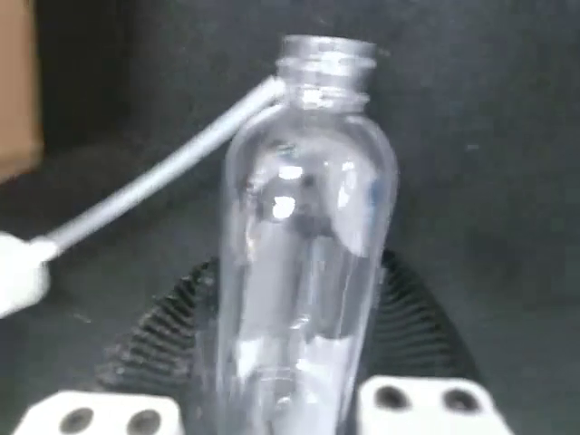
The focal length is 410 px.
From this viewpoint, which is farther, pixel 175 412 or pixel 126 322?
pixel 126 322

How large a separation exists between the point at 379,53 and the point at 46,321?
14.0 centimetres

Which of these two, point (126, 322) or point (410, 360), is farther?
point (126, 322)

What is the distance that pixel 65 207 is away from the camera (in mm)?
129

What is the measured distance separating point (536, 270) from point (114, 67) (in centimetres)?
14.0

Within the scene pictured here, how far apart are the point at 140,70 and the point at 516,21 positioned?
99 millimetres

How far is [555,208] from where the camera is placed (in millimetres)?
123

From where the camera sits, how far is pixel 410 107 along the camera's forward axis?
0.114m

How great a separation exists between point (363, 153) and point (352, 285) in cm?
3.7

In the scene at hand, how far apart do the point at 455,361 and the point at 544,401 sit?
0.096 m

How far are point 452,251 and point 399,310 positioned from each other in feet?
0.135

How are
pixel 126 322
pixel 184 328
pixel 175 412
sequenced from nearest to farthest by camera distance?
pixel 175 412
pixel 184 328
pixel 126 322

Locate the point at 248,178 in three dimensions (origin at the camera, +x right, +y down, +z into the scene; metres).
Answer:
(-0.010, -0.010, 0.114)

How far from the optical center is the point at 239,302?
0.114 m

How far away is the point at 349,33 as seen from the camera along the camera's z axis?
0.353 feet

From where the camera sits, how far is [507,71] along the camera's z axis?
110mm

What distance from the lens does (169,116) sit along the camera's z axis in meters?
0.118

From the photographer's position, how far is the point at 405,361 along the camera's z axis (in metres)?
0.087

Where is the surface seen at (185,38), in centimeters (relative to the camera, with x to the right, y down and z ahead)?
(-2.6, -4.6, 11.0)

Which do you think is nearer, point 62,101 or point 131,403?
point 131,403

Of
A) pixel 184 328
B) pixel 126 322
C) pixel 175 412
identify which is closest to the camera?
pixel 175 412

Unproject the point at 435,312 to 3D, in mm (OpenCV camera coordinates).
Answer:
(35, 23, 96)

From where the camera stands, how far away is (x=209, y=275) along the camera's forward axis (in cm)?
11.3
